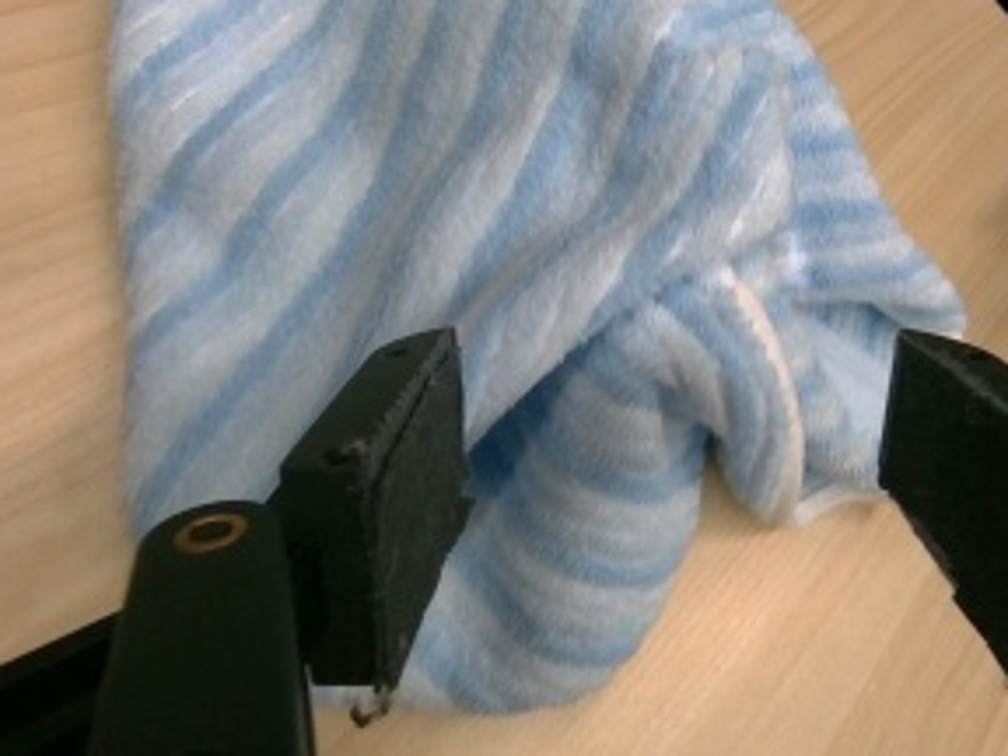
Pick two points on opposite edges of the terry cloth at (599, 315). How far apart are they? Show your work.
True span ≈ 21.9 cm
Endpoints: (131, 315), (960, 315)
Span in pixels = 960 - 131 = 829 px
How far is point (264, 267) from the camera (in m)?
0.16
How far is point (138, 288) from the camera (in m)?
0.15
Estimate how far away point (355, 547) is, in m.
0.07
